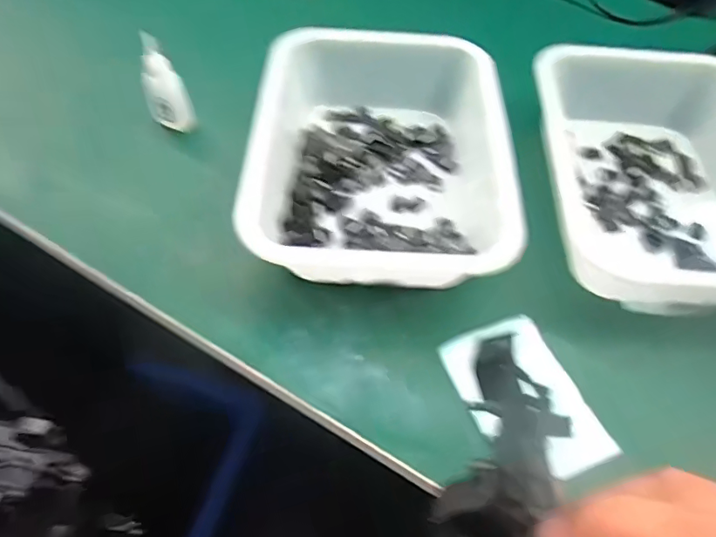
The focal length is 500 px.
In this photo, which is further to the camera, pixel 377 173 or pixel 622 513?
pixel 377 173

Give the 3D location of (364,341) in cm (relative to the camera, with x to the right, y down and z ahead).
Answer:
(0.4, 5.0, 34.3)

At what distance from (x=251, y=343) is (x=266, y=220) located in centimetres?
9.0

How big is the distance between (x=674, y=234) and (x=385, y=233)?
23.3 centimetres

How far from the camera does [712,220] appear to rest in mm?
427

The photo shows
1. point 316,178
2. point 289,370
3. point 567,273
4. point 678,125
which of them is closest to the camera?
point 289,370

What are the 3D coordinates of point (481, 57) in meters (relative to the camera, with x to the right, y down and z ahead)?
(0.104, -0.178, 0.425)

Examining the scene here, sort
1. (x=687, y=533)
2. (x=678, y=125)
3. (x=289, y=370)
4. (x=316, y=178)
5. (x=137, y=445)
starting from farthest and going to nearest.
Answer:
(x=137, y=445)
(x=678, y=125)
(x=316, y=178)
(x=289, y=370)
(x=687, y=533)

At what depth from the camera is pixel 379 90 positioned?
47.2cm

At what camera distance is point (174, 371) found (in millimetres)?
593

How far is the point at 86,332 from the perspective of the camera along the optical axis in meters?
0.547

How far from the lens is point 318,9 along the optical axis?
595 mm

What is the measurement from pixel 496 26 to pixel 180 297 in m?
0.511

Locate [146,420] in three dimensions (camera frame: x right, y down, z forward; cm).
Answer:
(-23.6, 17.1, 56.4)

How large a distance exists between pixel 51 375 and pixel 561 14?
2.318ft

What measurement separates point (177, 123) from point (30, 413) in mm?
329

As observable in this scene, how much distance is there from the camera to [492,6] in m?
0.626

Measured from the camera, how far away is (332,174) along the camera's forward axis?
0.423 meters

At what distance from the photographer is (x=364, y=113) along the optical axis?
0.474m

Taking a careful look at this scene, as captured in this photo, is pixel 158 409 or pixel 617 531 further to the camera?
pixel 158 409

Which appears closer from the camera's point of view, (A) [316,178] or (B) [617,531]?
(B) [617,531]

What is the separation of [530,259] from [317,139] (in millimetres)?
211

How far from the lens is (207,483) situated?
581 millimetres
